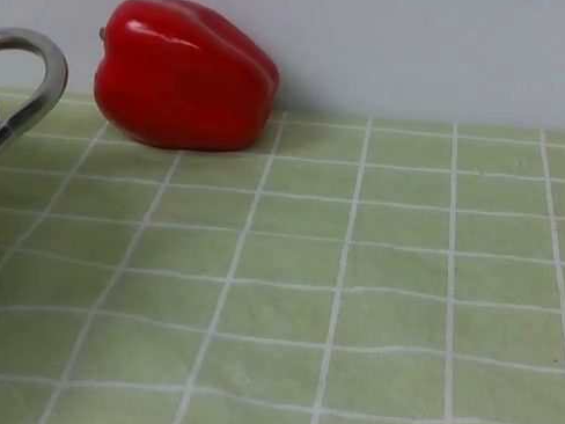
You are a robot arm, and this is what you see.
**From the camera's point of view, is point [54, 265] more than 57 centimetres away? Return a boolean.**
false

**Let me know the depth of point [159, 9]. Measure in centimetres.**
51.8 centimetres

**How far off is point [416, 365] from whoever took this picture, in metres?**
0.389 metres

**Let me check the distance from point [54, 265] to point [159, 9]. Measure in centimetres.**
14.5 centimetres

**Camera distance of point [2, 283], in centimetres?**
43.3 centimetres

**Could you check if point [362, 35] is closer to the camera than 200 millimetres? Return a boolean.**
false

